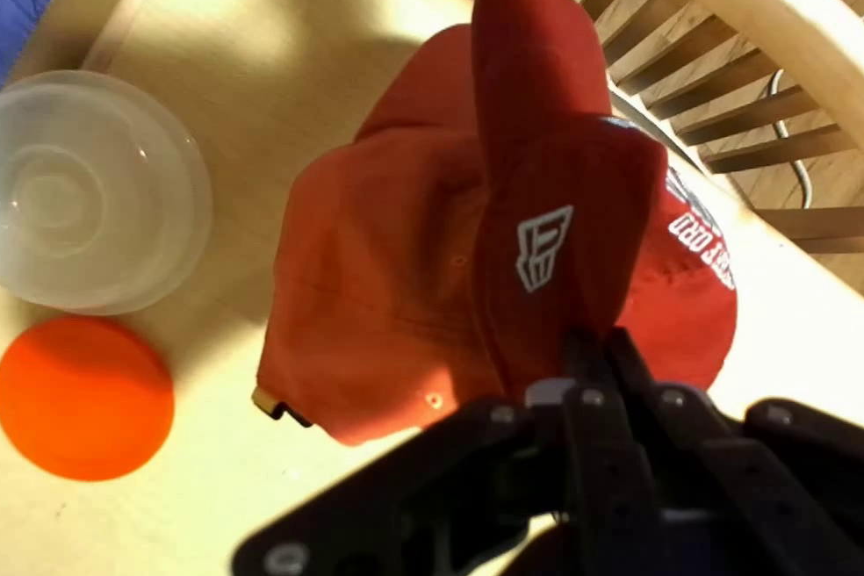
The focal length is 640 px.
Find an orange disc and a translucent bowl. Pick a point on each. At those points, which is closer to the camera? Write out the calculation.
Orange disc: pixel (83, 397), depth ≈ 58.1 cm
Translucent bowl: pixel (77, 191), depth ≈ 50.3 cm
Depths: 50.3 < 58.1
Closer: translucent bowl
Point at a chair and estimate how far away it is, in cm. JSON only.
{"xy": [858, 78], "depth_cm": 45.7}
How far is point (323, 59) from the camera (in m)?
0.534
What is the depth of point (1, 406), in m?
0.578
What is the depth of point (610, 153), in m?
0.168
